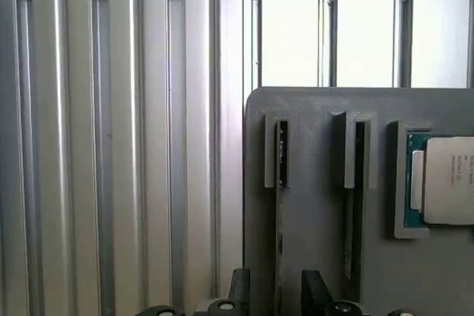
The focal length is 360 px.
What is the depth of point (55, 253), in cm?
19.7
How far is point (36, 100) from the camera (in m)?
0.194
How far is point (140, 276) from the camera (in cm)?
19.7
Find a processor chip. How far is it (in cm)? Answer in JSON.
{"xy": [462, 187], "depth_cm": 17.1}
